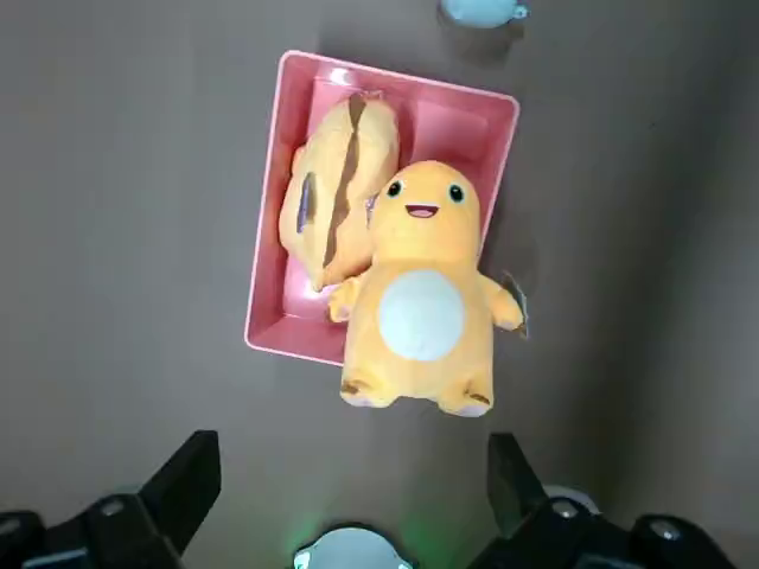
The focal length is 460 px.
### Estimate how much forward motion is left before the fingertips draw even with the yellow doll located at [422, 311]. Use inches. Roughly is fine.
approx. 10 in

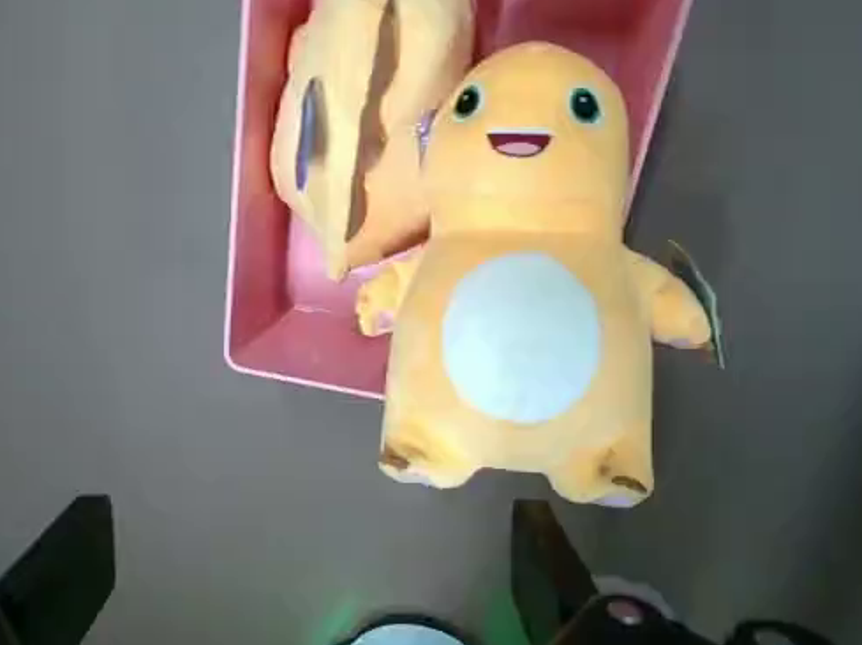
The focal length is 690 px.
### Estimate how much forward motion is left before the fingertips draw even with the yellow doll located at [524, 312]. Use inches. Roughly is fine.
approx. 7 in

